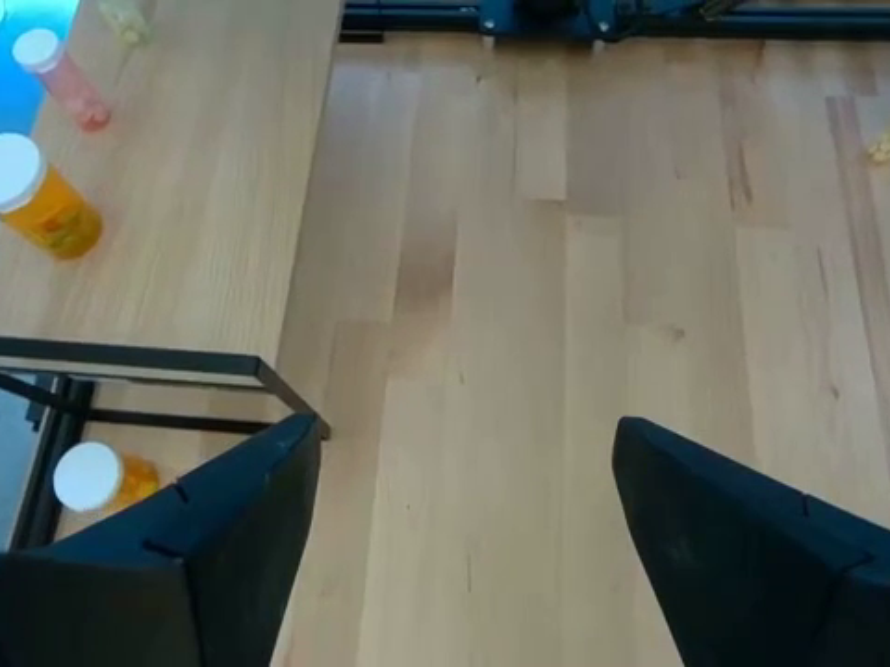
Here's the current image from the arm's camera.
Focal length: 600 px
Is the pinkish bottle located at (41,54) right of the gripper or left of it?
Left
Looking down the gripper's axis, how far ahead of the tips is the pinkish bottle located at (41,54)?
28.9 centimetres
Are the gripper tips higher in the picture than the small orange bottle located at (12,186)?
No
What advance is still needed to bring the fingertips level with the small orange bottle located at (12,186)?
22.8 centimetres
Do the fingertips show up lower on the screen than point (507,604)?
No
